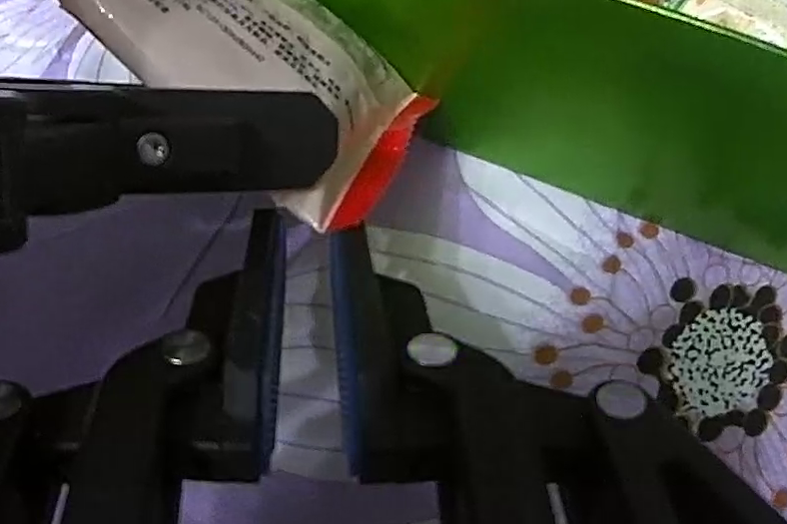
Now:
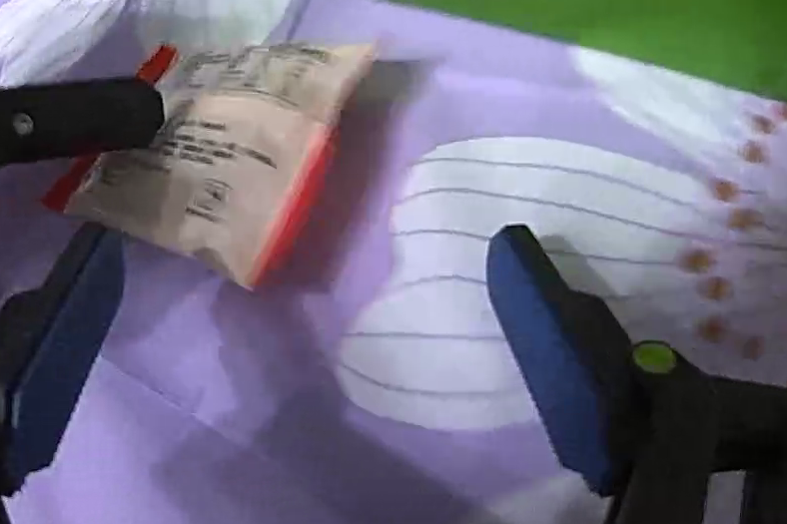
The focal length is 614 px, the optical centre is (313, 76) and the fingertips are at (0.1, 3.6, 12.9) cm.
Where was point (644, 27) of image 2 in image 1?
[527, 142]
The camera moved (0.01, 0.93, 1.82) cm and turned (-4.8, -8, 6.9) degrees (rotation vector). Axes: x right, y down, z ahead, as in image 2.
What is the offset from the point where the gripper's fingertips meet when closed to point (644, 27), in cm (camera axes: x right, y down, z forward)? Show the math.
In image 1: (527, 142)
Lens distortion: too large to triangulate
Depth ≈ 13.6 cm
Right of the camera ≈ 8.2 cm
Down from the camera ≈ -1.2 cm
Offset = (right, down, depth) - fingertips = (8.2, -1.2, 13.6) - (0.1, 3.6, 12.9) = (8.1, -4.8, 0.7) cm
If I closed now, would that point be between the fingertips? no
